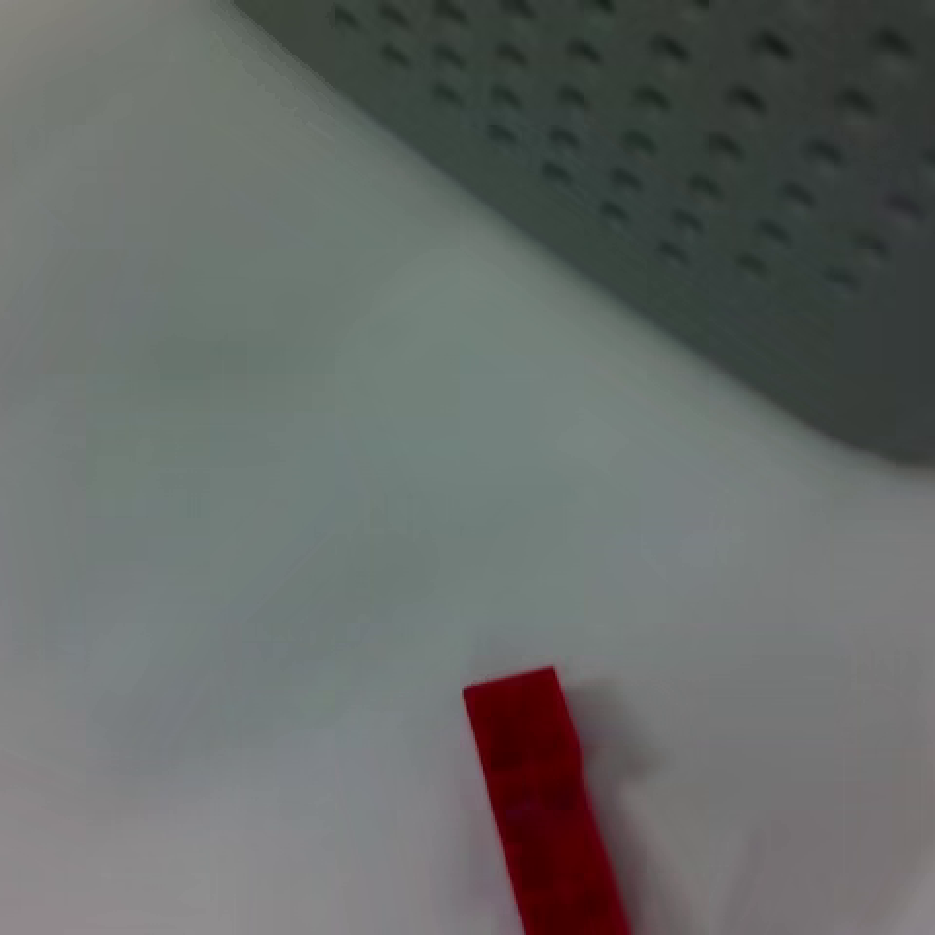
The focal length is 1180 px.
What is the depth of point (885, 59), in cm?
11.4
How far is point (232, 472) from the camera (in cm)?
21.1
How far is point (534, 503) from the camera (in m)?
0.206
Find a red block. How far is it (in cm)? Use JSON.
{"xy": [561, 877], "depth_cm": 18.5}
